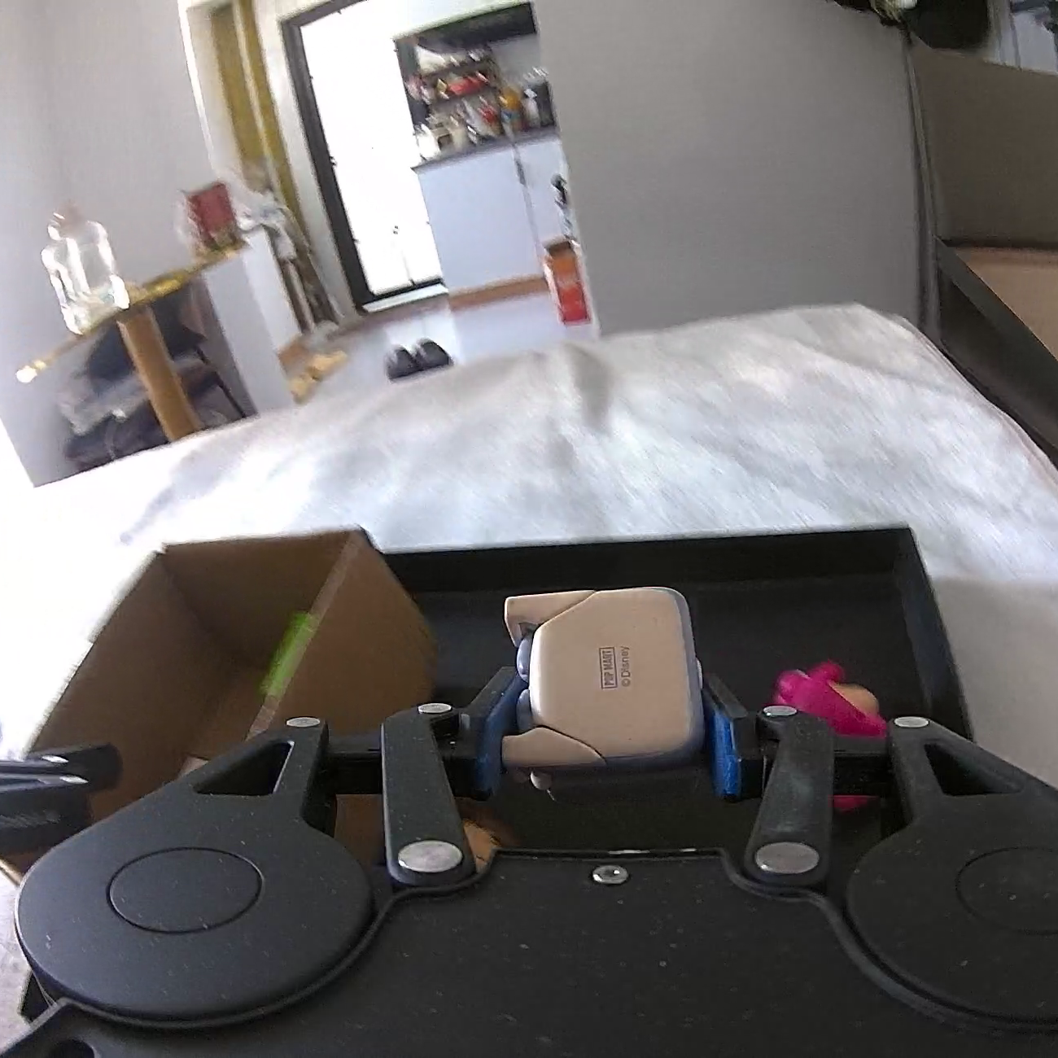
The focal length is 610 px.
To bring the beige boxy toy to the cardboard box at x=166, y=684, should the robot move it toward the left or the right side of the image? left
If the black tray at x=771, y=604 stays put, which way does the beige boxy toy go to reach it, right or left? right
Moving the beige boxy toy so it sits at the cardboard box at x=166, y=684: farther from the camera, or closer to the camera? farther
